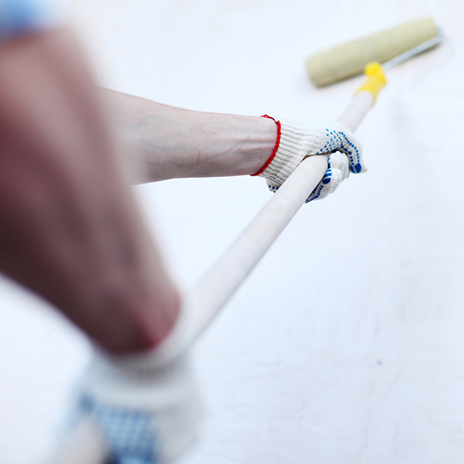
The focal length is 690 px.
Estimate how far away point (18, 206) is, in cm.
43.6
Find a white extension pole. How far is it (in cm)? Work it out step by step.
Position in the image: (227, 273)
Edges: (73, 462), (373, 97)
Apparent size = √((373 − 73)² + (462 − 97)²) = 472 px
True size ≈ 40.9 cm
Depth = focal length × true size ÷ apparent size = 690 × 40.9 ÷ 472 = 59.8 cm
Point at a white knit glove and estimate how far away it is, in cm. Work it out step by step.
Position in the image: (309, 146)
Edges: (255, 174), (361, 151)
Apparent size = √((361 − 255)² + (174 − 151)²) = 108 px
True size ≈ 13.3 cm
Depth = focal length × true size ÷ apparent size = 690 × 13.3 ÷ 108 = 85.0 cm
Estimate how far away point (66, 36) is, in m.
0.432
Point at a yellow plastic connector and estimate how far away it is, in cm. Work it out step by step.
Position in the image: (373, 79)
Edges: (373, 100), (376, 63)
Apparent size = √((376 − 373)² + (100 − 63)²) = 37 px
True size ≈ 5.6 cm
Depth = focal length × true size ÷ apparent size = 690 × 5.6 ÷ 37 = 104.4 cm
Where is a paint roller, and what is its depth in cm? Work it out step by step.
Position in the image: (370, 51)
Edges: (308, 73), (435, 26)
Apparent size = √((435 − 308)² + (73 − 26)²) = 135 px
True size ≈ 23.0 cm
Depth = focal length × true size ÷ apparent size = 690 × 23.0 ÷ 135 = 117.6 cm
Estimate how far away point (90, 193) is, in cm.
44.8
